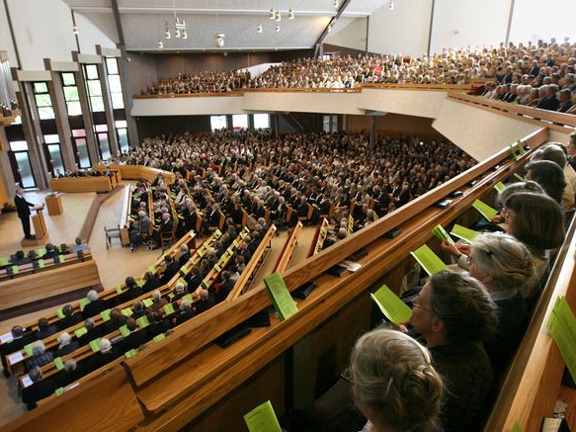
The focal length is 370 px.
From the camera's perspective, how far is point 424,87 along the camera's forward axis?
10.1 meters

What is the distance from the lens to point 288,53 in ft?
73.8

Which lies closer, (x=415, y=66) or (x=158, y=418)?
(x=158, y=418)

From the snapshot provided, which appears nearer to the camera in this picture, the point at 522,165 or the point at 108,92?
the point at 522,165

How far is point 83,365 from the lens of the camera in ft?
13.9

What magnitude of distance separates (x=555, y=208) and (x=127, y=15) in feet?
61.0

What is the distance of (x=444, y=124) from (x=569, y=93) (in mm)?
3657

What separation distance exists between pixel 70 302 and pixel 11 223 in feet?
16.1

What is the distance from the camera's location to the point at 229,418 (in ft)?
4.56

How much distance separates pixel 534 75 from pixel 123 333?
8434 millimetres

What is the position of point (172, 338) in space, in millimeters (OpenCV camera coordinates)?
(-410, 434, 1312)

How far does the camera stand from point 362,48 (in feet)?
65.7

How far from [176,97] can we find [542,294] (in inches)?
775

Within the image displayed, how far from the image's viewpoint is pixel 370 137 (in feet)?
47.2

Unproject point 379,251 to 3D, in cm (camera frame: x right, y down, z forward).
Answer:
(50, 19, 207)

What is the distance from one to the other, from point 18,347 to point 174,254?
289 cm

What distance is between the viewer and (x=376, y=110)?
1255 centimetres

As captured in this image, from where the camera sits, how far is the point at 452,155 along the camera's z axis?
10.7 meters

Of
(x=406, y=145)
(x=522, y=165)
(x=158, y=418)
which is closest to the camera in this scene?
(x=158, y=418)

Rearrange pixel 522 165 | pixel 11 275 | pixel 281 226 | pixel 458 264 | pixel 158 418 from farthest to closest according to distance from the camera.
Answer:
pixel 281 226 > pixel 11 275 > pixel 522 165 > pixel 458 264 > pixel 158 418

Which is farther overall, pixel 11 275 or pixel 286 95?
pixel 286 95

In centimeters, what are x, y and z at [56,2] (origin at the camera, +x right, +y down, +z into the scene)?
(-864, -798, 1370)

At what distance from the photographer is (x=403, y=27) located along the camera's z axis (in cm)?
1859
